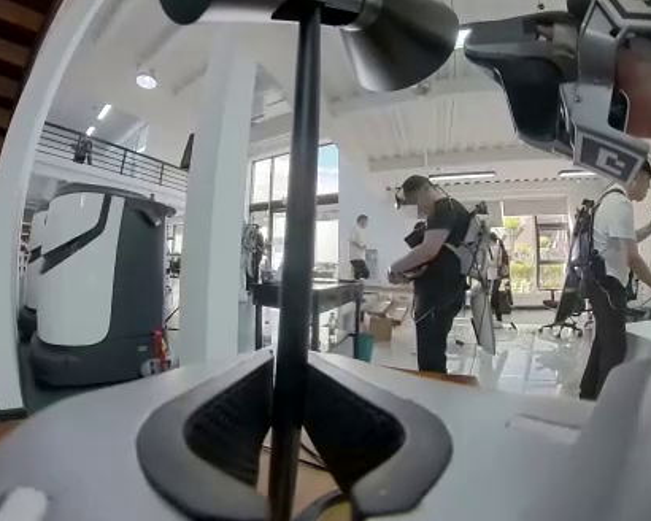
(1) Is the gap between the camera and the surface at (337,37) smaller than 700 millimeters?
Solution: No
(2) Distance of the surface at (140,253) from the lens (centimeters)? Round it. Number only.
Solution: 105
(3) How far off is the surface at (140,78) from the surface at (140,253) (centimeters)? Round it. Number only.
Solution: 592
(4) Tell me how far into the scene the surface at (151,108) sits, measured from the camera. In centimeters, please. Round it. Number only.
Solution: 508
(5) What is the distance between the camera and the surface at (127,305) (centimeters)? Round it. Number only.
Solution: 100
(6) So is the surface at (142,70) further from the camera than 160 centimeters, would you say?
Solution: Yes
